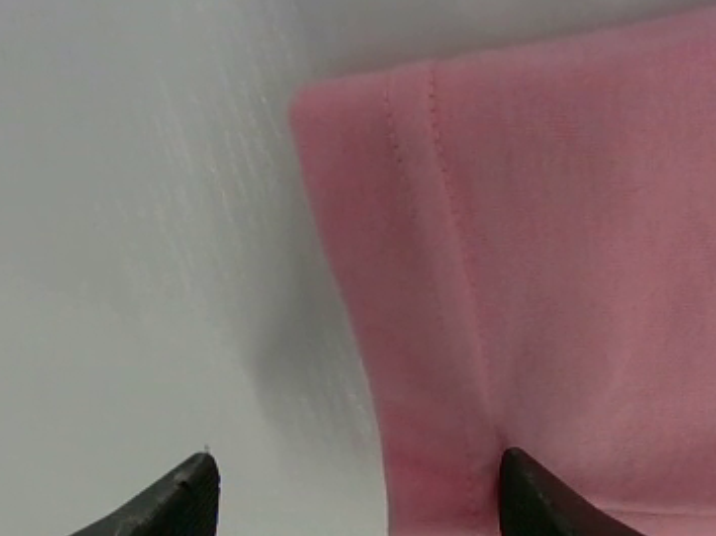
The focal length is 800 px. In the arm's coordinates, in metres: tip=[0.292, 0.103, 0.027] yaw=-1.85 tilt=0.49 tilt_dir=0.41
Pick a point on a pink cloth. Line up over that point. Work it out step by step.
Pink cloth: at (674, 255)
Going straight down, the gripper lands at: (373, 429)
Offset right in the picture ≈ 0.050 m
Offset up in the picture ≈ 0.042 m
Picture right, in the arm's axes = (cos(yaw), sin(yaw)) = (cos(-1.85), sin(-1.85)) = (-0.276, -0.961)
Picture up, in the arm's axes = (-sin(yaw), cos(yaw)) = (0.961, -0.276)
Move = offset right × picture right + offset up × picture up = 0.050 × (-0.276, -0.961) + 0.042 × (0.961, -0.276) = (0.027, -0.060) m
Goal = tip + move = (0.292, 0.103) + (0.027, -0.060) = (0.319, 0.043) m
Length of the move = √(0.027² + (-0.060)²) = 0.066 m
Lined up already (within 0.02 m)? 0.066 ≥ 0.02, so no
